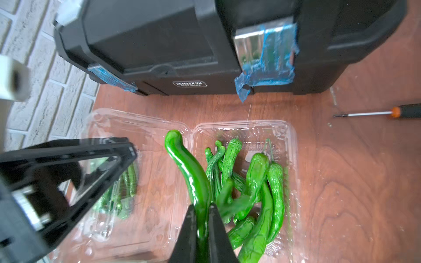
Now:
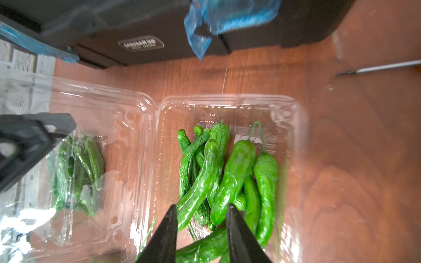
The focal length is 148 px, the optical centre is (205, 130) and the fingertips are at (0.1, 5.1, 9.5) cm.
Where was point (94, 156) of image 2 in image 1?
[131, 166]
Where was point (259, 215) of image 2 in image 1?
[273, 210]
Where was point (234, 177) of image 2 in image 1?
[254, 181]
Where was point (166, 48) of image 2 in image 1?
[206, 87]
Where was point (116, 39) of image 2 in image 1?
[173, 80]
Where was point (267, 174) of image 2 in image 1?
[278, 177]
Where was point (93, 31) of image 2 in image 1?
[165, 77]
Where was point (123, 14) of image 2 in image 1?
[193, 71]
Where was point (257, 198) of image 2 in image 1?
[271, 197]
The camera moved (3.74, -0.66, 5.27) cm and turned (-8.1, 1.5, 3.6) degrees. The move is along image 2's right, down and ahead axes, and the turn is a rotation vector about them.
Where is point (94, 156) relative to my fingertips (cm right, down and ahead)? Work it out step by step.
In image 1: (131, 166)
Lens distortion: small
Corrected for the turn = (131, 166) rotated by (8.1, -1.5, -3.6) degrees = (130, 149)
Shift in x = 130 - 94 = 36 px
Pixels from centre = 130 - 205 = -75 px
Depth = (focal length * move right - pixels from centre * move ahead) / shift = (148 * 3.74 - (-75) * 5.27) / 36 = (553.52 - (-395.25)) / 36 = 948.77 / 36 = 26.4 cm
Right of the camera ≈ -19.8 cm
Down from the camera ≈ 4.3 cm
Offset = (right, down, depth) - fingertips = (-19.8, 4.3, 26.4) - (0.1, 5.1, 9.5) = (-19.9, -0.8, 16.9) cm
Would closing now pinch that exact spot? no
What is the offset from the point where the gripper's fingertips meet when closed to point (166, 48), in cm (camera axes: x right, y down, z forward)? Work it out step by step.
In image 1: (206, 87)
Lens distortion: small
Corrected for the turn = (206, 87) rotated by (8.1, -1.5, -3.6) degrees = (199, 63)
Shift in x = 199 - 166 = 33 px
Pixels from centre = 199 - 205 = -6 px
Depth = (focal length * move right - pixels from centre * move ahead) / shift = (148 * 3.74 - (-6) * 5.27) / 33 = (553.52 - (-31.62)) / 33 = 585.14 / 33 = 17.7 cm
Right of the camera ≈ -4.8 cm
Down from the camera ≈ -9.1 cm
Offset = (right, down, depth) - fingertips = (-4.8, -9.1, 17.7) - (0.1, 5.1, 9.5) = (-4.9, -14.2, 8.2) cm
Would closing now pinch that exact spot? no
